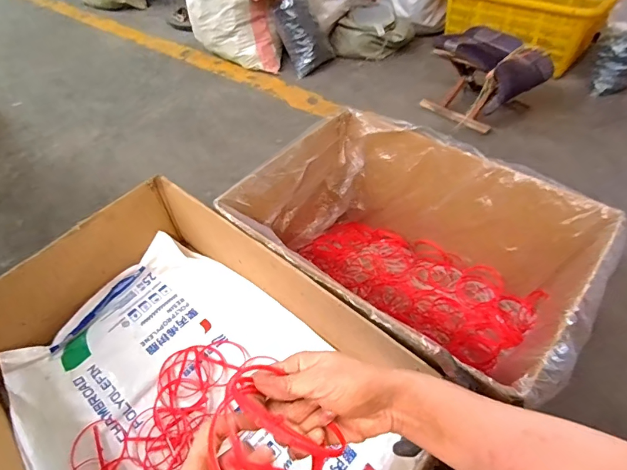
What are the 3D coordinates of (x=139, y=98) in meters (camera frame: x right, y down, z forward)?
(-0.692, -0.543, 1.644)

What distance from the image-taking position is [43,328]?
756 millimetres

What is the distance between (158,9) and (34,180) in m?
1.373

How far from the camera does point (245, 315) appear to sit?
2.606 feet

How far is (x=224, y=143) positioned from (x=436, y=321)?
0.916 meters

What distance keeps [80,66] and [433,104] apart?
1481mm

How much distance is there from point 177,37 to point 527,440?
2.141 m

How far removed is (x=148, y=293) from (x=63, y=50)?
161.9 cm

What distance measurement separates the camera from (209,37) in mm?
1729

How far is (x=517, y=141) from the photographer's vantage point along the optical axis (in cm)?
146.6

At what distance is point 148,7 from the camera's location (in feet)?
7.320

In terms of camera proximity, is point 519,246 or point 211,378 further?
point 519,246

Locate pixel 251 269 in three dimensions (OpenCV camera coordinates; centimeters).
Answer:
(-11.3, 6.2, 75.4)

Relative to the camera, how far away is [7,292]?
673 mm

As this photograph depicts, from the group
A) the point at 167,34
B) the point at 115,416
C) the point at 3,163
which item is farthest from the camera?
the point at 167,34

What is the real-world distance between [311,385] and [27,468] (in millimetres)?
559

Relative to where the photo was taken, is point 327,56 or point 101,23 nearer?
point 327,56

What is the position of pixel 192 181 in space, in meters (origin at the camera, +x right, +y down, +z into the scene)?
(-0.382, -0.167, 1.309)

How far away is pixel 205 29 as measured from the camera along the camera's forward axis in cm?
171.6

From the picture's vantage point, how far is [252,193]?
0.833m

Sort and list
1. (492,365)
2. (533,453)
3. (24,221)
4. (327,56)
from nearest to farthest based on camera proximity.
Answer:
(533,453) → (492,365) → (24,221) → (327,56)

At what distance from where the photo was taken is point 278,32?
171.5 centimetres

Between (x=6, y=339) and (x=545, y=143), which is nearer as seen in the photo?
(x=6, y=339)
